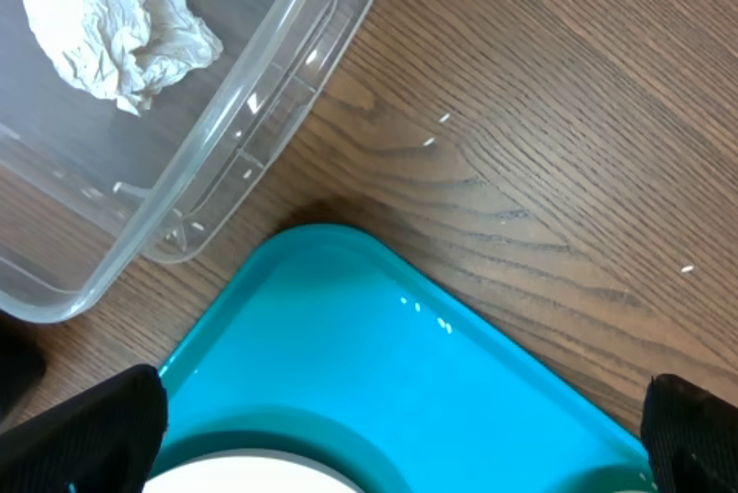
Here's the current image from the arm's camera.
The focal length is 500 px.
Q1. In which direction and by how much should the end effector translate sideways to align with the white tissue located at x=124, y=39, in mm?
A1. It's 120 mm left.

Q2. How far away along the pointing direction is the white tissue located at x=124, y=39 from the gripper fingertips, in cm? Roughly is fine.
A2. That'd be 15 cm.

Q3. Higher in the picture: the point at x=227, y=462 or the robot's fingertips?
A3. In the picture, the robot's fingertips appear higher than the point at x=227, y=462.

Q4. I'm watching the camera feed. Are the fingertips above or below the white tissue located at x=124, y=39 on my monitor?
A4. The fingertips appear below the white tissue located at x=124, y=39 in the image.

